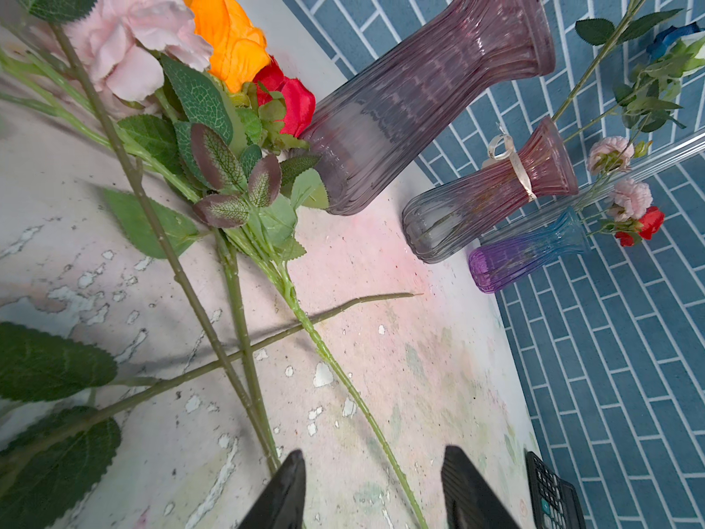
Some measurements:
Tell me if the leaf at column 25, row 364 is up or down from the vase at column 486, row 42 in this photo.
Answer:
down
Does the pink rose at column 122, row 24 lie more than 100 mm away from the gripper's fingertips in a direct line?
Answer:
yes
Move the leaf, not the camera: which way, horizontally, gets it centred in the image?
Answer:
right
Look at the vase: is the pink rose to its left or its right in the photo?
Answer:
left
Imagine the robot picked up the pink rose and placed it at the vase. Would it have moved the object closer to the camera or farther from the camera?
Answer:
farther
